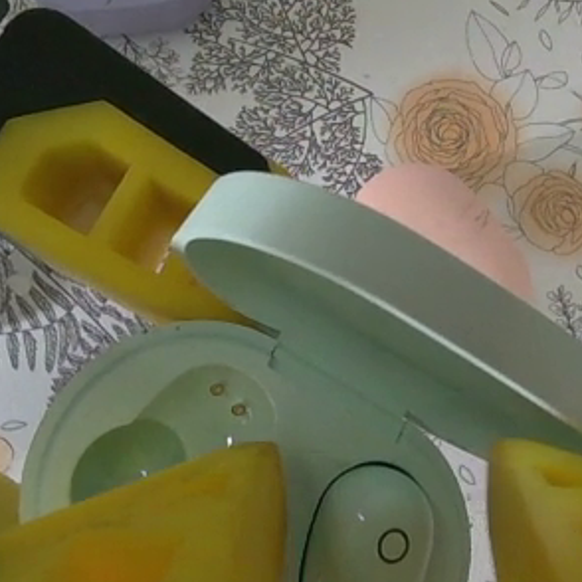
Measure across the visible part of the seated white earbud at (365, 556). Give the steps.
Actual size ~ 1.5 cm
Endpoints: (307, 537), (425, 577)
Apparent size = sqrt((425 - 307)**2 + (577 - 537)**2) = 125 px
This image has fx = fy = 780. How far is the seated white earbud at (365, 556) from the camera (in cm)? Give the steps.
Depth = focal length * actual size / apparent size = 780 * 1.5 / 125 = 9.4 cm
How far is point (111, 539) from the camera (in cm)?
7.0
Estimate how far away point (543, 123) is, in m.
0.254
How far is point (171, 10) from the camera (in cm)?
23.6
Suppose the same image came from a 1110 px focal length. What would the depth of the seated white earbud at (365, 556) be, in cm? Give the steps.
Depth = focal length * actual size / apparent size = 1110 * 1.5 / 125 = 13.3 cm
